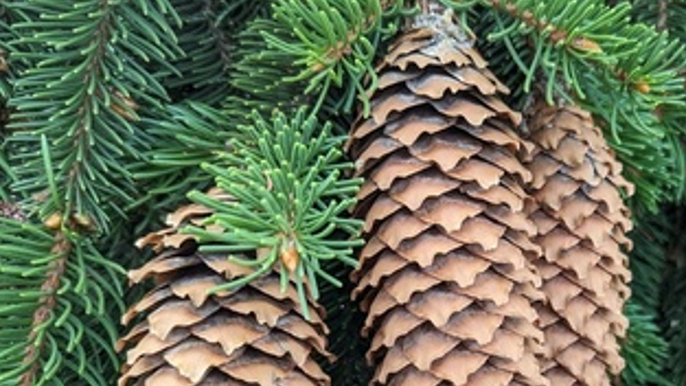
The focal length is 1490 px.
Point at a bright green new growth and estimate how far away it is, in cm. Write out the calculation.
Position in the image: (281, 202)
Edge pixels: (275, 112), (305, 314)
Apparent span = √((305 - 275)² + (314 - 112)²) = 204 px
Actual span ≈ 4.7 cm
Distance = focal length × actual span / apparent span = 1490 × 4.7 / 204 = 34.3 cm
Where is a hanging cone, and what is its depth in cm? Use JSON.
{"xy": [448, 275], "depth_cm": 35.9}
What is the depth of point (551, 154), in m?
0.391
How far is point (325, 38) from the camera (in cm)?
36.2
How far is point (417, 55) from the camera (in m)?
0.366
